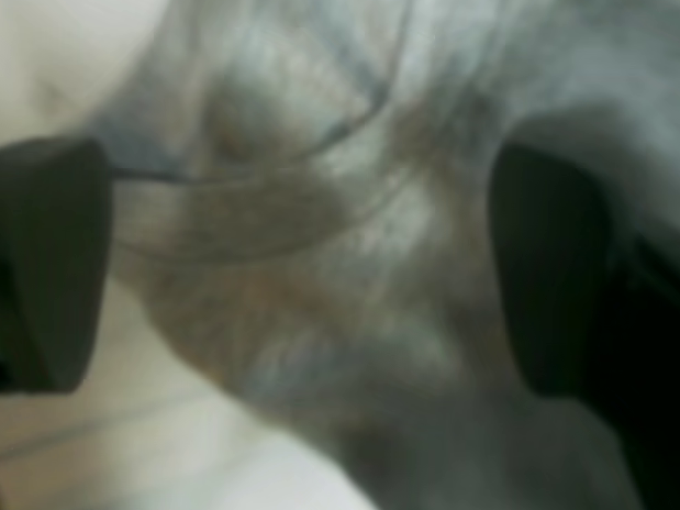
| larger camera distance pixel (43, 104) or pixel (187, 485) | Pixel (43, 104) |
| pixel (145, 507) depth (from camera) | 0.208 m |
| pixel (134, 425) observed depth | 0.207 m |
| camera range to pixel (151, 447) | 0.206 m |
| measured distance pixel (151, 447) to pixel (134, 425) | 0.009 m |
